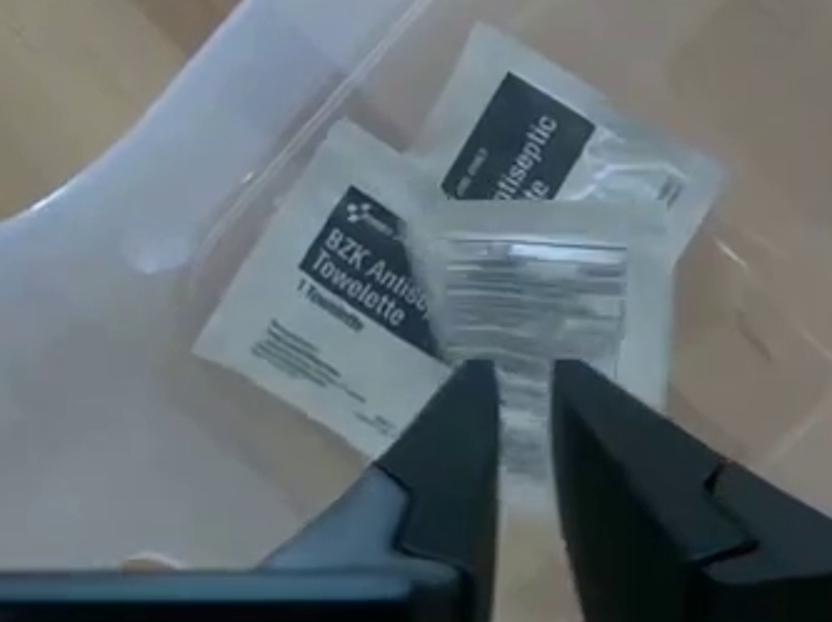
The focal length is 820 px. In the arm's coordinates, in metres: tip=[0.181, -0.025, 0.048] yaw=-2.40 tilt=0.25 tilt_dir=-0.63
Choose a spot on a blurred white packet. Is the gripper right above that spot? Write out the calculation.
Blurred white packet: at (543, 286)
Spot straight below the gripper: (532, 332)
Offset right in the image ≈ 0.002 m
Offset up in the image ≈ 0.009 m
Image right, in the arm's axes = (cos(yaw), sin(yaw)) = (cos(-2.40), sin(-2.40)) = (-0.737, -0.675)
Image up, in the arm's axes = (-sin(yaw), cos(yaw)) = (0.675, -0.737)
Move = offset right * image right + offset up * image up = 0.002 * (-0.737, -0.675) + 0.009 * (0.675, -0.737) = (0.005, -0.008) m
Goal = tip + move = (0.181, -0.025) + (0.005, -0.008) = (0.186, -0.033) m
Length of the move = sqrt(0.005^2 + (-0.008)^2) = 0.009 m
Lined up (within 0.02 m)? 0.009 < 0.02, so yes
